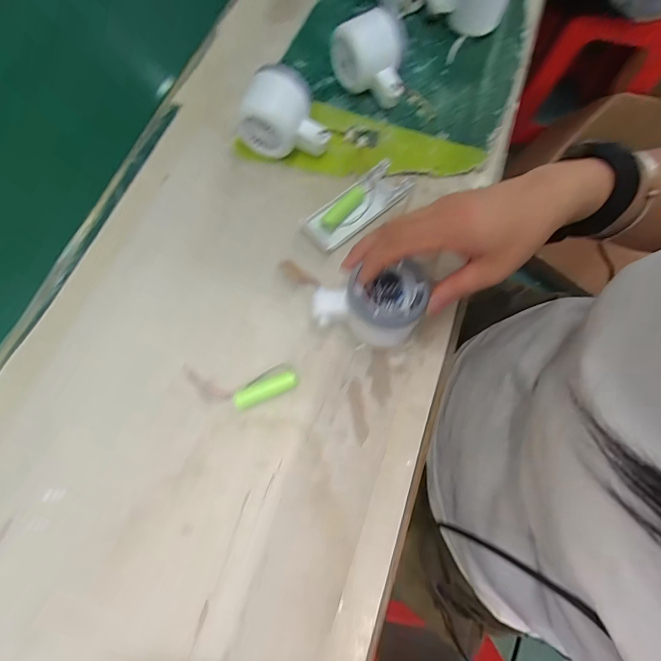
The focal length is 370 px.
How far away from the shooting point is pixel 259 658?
23.6 centimetres

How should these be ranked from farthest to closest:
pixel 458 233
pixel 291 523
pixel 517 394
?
pixel 517 394, pixel 291 523, pixel 458 233

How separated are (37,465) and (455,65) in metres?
0.549

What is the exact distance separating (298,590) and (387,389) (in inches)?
5.91

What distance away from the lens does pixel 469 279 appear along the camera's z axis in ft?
0.818

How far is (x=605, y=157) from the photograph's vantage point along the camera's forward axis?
0.248m

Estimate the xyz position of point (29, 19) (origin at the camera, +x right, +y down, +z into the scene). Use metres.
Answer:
(-0.618, -0.638, 0.764)

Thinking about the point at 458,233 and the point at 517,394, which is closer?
the point at 458,233

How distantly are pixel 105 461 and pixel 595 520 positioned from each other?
303mm

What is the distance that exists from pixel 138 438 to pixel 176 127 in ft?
0.962

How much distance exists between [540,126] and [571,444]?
120.5cm

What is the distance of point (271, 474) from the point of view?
27.5cm

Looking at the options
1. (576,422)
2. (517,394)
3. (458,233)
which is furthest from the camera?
(517,394)

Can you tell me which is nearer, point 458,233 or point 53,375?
point 458,233

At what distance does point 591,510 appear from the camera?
0.585ft

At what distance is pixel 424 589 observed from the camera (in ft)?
1.209

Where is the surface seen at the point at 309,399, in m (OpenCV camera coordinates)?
(-0.017, 0.054, 0.290)

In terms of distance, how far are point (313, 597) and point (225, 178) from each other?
35.0cm

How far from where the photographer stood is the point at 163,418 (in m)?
0.279

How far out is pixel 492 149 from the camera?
366 millimetres

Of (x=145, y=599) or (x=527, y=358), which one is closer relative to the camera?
(x=145, y=599)

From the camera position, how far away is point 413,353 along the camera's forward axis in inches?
11.76

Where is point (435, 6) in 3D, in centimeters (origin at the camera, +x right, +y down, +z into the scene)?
(11.4, -35.0, 40.1)
